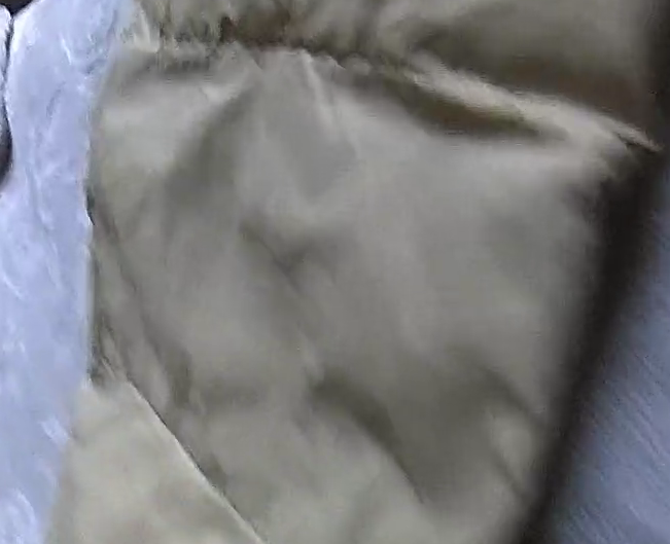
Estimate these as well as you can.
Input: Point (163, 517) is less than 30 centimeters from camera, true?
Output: Yes.
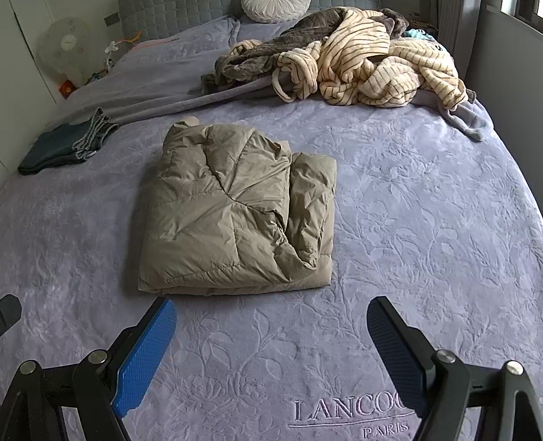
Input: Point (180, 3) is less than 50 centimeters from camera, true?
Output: No.
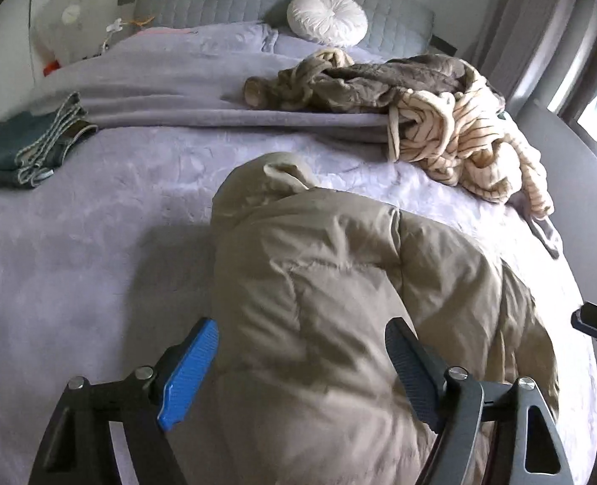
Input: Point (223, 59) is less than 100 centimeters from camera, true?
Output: Yes.
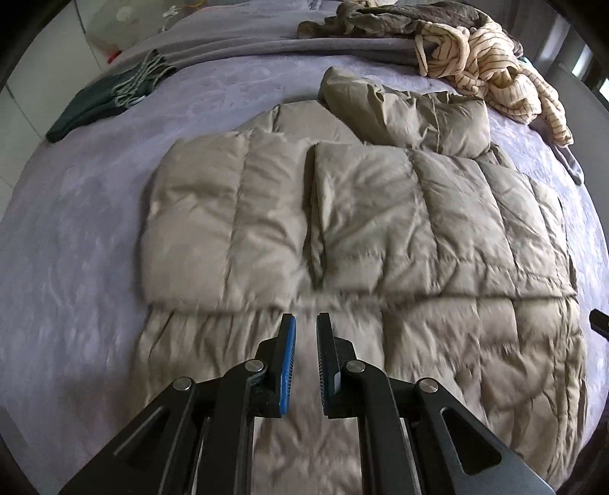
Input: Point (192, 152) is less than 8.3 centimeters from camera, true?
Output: No.
